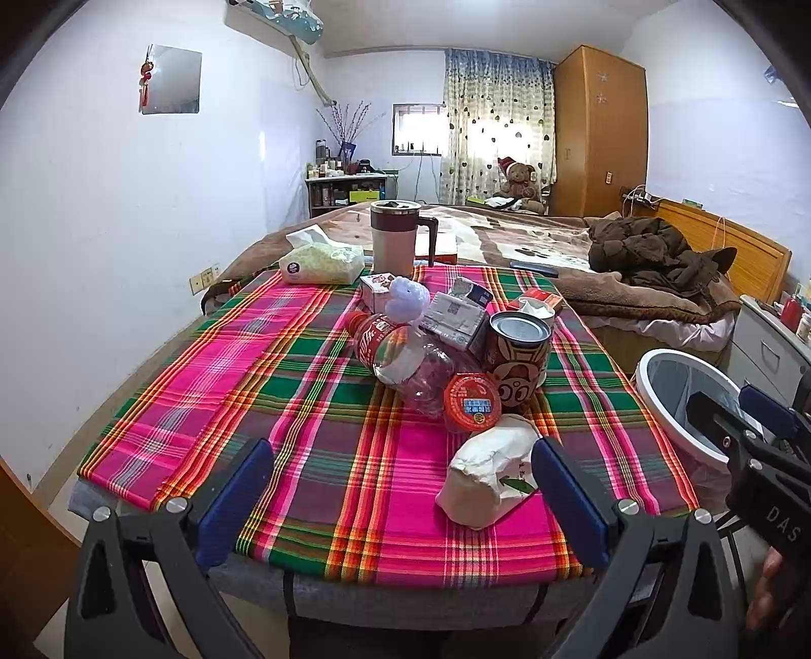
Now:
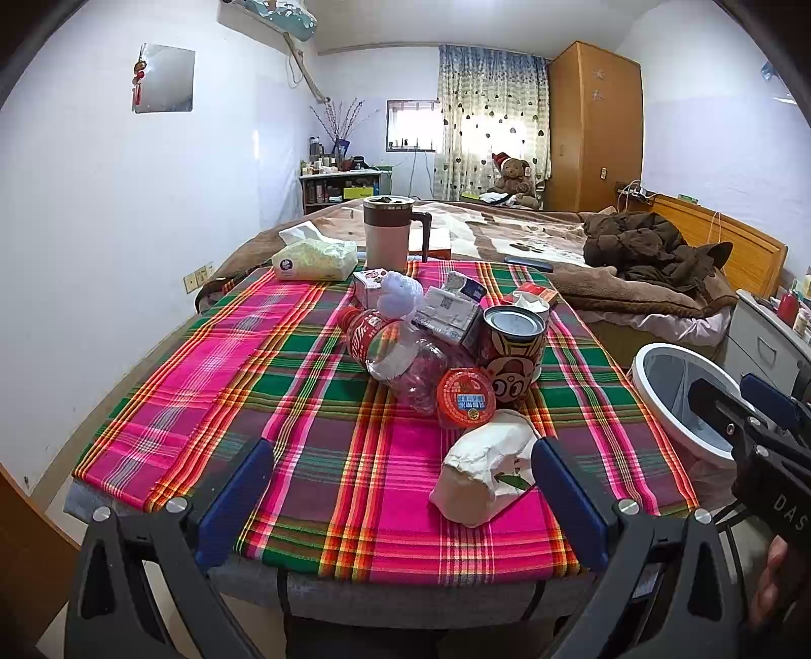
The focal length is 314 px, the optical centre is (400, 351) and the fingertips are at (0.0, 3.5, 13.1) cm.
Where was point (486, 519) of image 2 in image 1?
[491, 521]
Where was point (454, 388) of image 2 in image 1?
[461, 392]
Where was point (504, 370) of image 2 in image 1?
[509, 375]
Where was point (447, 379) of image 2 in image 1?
[453, 384]
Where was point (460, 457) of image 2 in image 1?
[466, 461]
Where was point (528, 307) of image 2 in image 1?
[533, 313]
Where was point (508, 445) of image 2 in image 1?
[513, 449]
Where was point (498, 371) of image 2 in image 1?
[504, 376]
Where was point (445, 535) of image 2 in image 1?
[450, 537]
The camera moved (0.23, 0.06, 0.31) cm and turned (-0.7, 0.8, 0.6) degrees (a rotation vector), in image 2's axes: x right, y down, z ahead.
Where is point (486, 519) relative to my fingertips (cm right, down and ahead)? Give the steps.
Same point in image 1: (491, 521)
Lens distortion: too large to triangulate
Depth by eye ≈ 16.3 cm
Right of the camera ≈ 5.1 cm
Down from the camera ≈ 10.1 cm
Offset = (right, down, depth) - fingertips = (5.1, 10.1, 16.3) - (0.0, 3.5, 13.1) = (5.1, 6.6, 3.2) cm
Between the fingers? no
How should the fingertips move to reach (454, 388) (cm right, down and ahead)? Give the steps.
Same point in image 1: (461, 392)
Lens distortion: small
Corrected for the turn = (461, 392) rotated by (0.7, -0.8, -0.6) degrees = (457, 387)
Parallax in x = 457 - 454 = 3 px, too small to triangulate
Depth by eye ≈ 21.8 cm
Right of the camera = (x - centre x) * depth / focal length = (454 - 400) * 21.8 / 314 = 3.7 cm
Down from the camera = (y - centre y) * depth / focal length = (388 - 351) * 21.8 / 314 = 2.6 cm
Offset = (right, down, depth) - fingertips = (3.7, 2.6, 21.8) - (0.0, 3.5, 13.1) = (3.7, -0.9, 8.7) cm
Between the fingers? no
